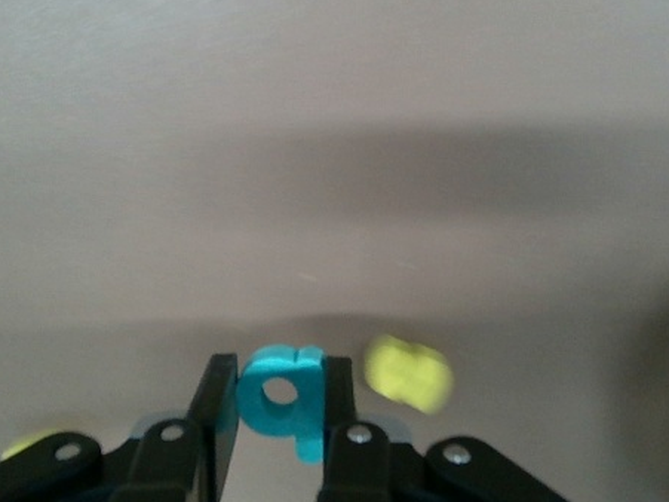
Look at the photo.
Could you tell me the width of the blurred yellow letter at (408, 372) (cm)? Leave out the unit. 2.2
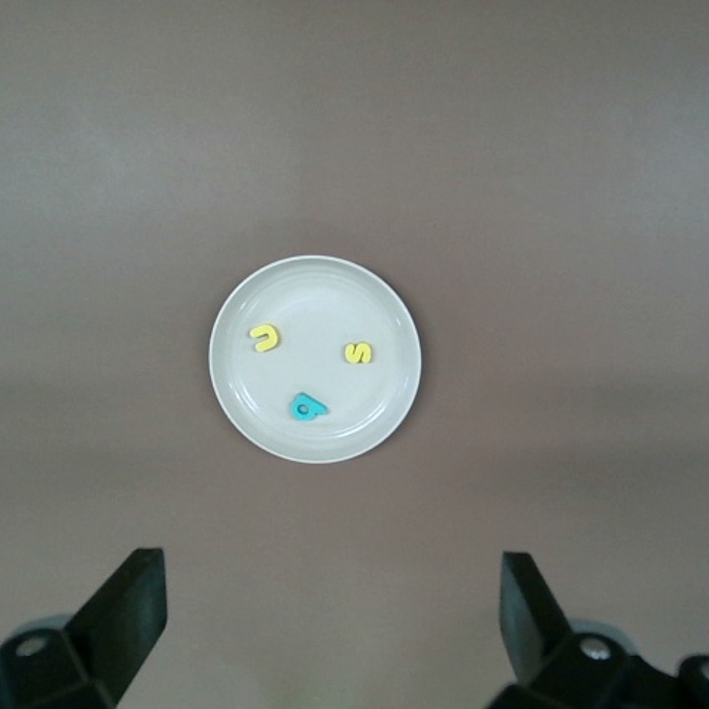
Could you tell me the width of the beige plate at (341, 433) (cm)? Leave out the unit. 20.0
